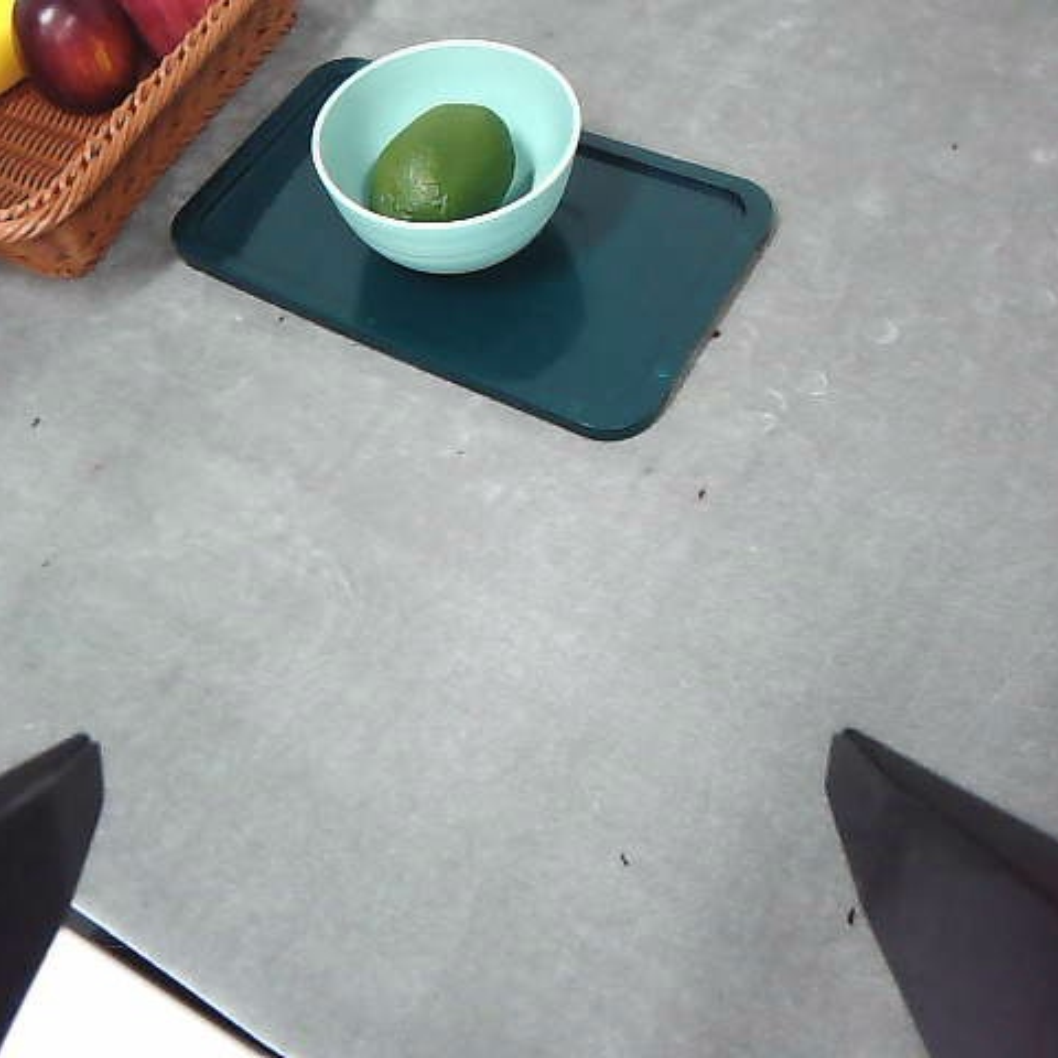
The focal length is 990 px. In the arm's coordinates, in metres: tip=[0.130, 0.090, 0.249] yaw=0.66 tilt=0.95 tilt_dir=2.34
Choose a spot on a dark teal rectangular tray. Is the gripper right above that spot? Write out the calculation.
Dark teal rectangular tray: pixel (624, 289)
Where the gripper would land: (572, 1009)
Offset right in the picture ≈ 0.041 m
Offset up in the picture ≈ 0.299 m
Picture right, in the arm's axes = (cos(yaw), sin(yaw)) = (cos(0.66), sin(0.66)) = (0.790, 0.613)
Picture up, in the arm's axes = (-sin(yaw), cos(yaw)) = (-0.613, 0.790)
Move = offset right * picture right + offset up * picture up = 0.041 * (0.790, 0.613) + 0.299 * (-0.613, 0.790) = (-0.151, 0.261) m
Target = tip + move = (0.130, 0.090) + (-0.151, 0.261) = (-0.021, 0.351) m
Distance to move = sqrt((-0.151)^2 + 0.261^2) = 0.302 m
Lined up (within 0.02 m)? 0.302 >= 0.02, so no
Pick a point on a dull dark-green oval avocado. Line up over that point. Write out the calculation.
Dull dark-green oval avocado: pixel (444, 162)
Where the gripper would land: (572, 1009)
Offset right in the picture ≈ -0.036 m
Offset up in the picture ≈ 0.332 m
Picture right, in the arm's axes = (cos(yaw), sin(yaw)) = (cos(0.66), sin(0.66)) = (0.790, 0.613)
Picture up, in the arm's axes = (-sin(yaw), cos(yaw)) = (-0.613, 0.790)
Move = offset right * picture right + offset up * picture up = -0.036 * (0.790, 0.613) + 0.332 * (-0.613, 0.790) = (-0.232, 0.240) m
Target = tip + move = (0.130, 0.090) + (-0.232, 0.240) = (-0.102, 0.330) m
Distance to move = sqrt((-0.232)^2 + 0.240^2) = 0.334 m
Lined up before moving (within 0.02 m)? 0.334 >= 0.02, so no
